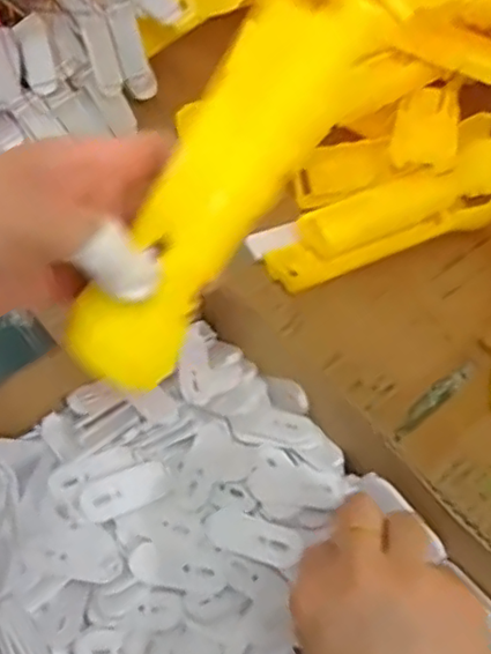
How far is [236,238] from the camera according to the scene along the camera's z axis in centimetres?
26.0

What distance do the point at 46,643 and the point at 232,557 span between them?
0.099 metres

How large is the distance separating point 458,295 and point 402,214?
7.0 cm

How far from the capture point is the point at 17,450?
1.204 feet

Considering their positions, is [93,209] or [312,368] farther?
[312,368]

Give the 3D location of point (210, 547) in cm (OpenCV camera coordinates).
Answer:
(-1.8, 11.3, 35.0)

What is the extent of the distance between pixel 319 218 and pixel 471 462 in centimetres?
18.1

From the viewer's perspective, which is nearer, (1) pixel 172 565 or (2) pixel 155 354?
(2) pixel 155 354

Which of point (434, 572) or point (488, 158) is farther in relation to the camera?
point (488, 158)

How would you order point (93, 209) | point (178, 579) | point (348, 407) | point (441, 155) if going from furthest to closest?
point (441, 155)
point (348, 407)
point (178, 579)
point (93, 209)

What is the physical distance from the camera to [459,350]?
1.522ft

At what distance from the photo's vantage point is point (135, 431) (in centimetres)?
37.0

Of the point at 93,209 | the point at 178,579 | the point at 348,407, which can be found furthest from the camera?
the point at 348,407

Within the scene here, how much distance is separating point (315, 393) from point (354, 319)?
66 millimetres

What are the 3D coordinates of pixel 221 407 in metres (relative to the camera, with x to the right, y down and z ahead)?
(-0.014, 0.045, 0.378)

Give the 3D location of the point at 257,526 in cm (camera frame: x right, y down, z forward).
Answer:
(0.5, 10.3, 35.5)

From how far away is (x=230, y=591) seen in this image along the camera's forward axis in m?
0.342

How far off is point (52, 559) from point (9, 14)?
409 millimetres

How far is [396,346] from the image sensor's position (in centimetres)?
46.3

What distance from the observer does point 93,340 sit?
0.898 ft

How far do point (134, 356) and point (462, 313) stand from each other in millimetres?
283

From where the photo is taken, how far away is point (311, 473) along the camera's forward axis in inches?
14.22

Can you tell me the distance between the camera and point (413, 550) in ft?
0.906
